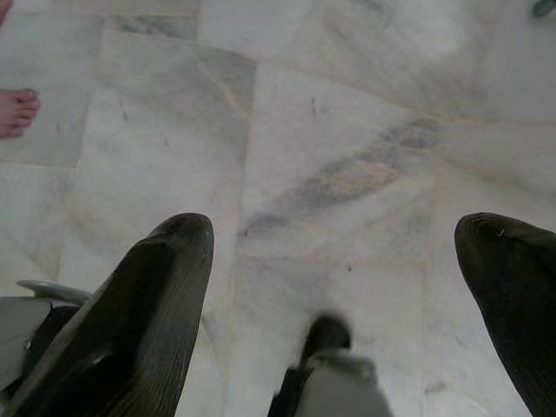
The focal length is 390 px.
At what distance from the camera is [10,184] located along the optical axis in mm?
747

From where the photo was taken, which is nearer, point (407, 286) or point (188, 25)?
point (407, 286)

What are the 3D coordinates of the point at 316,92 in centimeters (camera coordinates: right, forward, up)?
(6.8, 67.5, 20.4)

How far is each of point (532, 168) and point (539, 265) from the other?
663mm

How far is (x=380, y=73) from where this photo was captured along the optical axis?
2.180 ft

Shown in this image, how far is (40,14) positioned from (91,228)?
49.6cm

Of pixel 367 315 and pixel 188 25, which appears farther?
pixel 188 25

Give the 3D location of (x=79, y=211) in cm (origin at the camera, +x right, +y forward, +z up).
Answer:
(-36.9, 71.6, -0.6)

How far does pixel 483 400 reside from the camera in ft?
1.948

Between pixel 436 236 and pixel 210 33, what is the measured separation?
1.788 feet

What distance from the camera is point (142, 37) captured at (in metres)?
0.749

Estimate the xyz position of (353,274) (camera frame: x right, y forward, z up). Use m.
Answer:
(0.123, 0.633, -0.108)

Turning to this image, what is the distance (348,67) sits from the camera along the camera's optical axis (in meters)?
0.673

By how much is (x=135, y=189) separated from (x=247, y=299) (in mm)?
284

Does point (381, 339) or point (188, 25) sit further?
point (188, 25)

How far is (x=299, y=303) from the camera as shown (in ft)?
2.097

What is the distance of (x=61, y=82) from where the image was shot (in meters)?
0.773

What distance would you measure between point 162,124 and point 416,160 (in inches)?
18.01

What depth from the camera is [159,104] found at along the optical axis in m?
0.717

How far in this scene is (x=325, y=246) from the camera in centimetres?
64.4

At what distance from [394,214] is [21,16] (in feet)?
2.886
